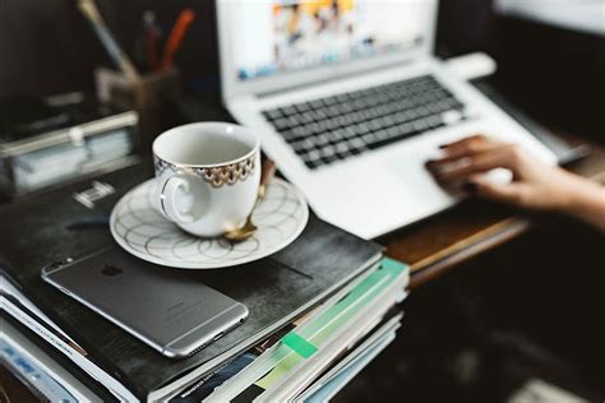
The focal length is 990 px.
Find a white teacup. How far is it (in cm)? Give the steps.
Location: (207, 176)
Opposite edges: (199, 235), (213, 123)
Size in pixels = √((213 - 199)² + (235 - 123)²) = 113 px
Actual size ≈ 8.8 cm
Depth = focal length · actual size / size in pixels = 990 · 8.8 / 113 = 77.1 cm
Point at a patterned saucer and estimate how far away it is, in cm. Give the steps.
Location: (199, 250)
Opposite edges: (112, 235), (304, 225)
Size in pixels = √((304 - 112)² + (235 - 225)²) = 192 px
Actual size ≈ 15.5 cm
Depth = focal length · actual size / size in pixels = 990 · 15.5 / 192 = 79.9 cm
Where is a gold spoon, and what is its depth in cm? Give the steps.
Location: (261, 194)
Opposite edges: (236, 241), (273, 162)
Size in pixels = √((273 - 236)² + (241 - 162)²) = 87 px
Actual size ≈ 7.0 cm
Depth = focal length · actual size / size in pixels = 990 · 7.0 / 87 = 79.7 cm
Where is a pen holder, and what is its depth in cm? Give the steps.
Location: (143, 100)
Opposite edges: (96, 73), (178, 119)
Size in pixels = √((178 - 96)² + (119 - 73)²) = 94 px
Actual size ≈ 10.1 cm
Depth = focal length · actual size / size in pixels = 990 · 10.1 / 94 = 106.4 cm
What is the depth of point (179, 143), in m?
0.819
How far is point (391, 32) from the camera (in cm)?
114.3
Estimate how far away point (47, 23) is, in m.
1.093
